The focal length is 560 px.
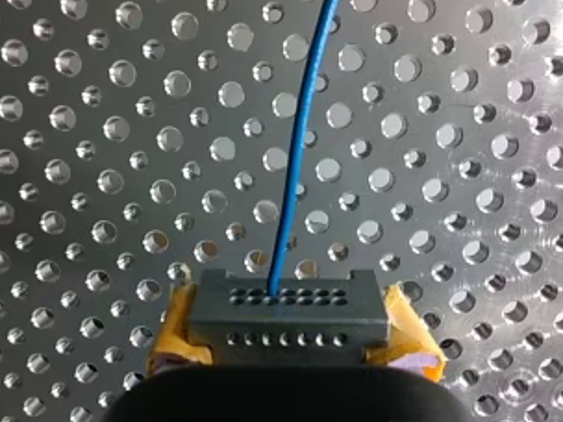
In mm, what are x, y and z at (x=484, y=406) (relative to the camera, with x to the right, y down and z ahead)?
(83, 80, 227)

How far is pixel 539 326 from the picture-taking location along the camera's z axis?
215 mm

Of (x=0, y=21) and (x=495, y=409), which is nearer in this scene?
(x=0, y=21)

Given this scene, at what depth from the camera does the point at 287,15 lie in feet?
0.648

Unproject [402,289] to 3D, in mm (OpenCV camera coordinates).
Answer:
(47, 31, 216)

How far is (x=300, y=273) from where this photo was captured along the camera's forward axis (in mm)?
216

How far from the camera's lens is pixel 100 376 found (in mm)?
227

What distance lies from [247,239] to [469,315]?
9.1 centimetres

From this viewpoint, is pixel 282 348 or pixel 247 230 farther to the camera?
pixel 247 230

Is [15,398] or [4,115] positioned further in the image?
[15,398]

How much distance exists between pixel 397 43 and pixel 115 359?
0.537 feet

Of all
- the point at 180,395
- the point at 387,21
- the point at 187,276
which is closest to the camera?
the point at 180,395

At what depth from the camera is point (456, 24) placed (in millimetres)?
196

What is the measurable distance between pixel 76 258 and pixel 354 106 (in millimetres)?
122

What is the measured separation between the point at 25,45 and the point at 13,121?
0.028 meters

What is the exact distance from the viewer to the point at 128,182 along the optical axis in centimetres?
21.1

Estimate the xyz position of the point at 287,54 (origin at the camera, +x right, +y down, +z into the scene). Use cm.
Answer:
(0.2, -5.6, 20.0)

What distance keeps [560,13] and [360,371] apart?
0.167 m

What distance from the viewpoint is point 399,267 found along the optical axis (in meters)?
0.213

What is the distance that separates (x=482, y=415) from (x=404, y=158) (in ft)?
0.359

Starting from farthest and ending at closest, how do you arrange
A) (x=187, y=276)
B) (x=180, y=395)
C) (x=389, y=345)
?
(x=187, y=276)
(x=389, y=345)
(x=180, y=395)

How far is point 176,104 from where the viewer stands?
0.672 feet

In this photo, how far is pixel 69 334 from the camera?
224 mm
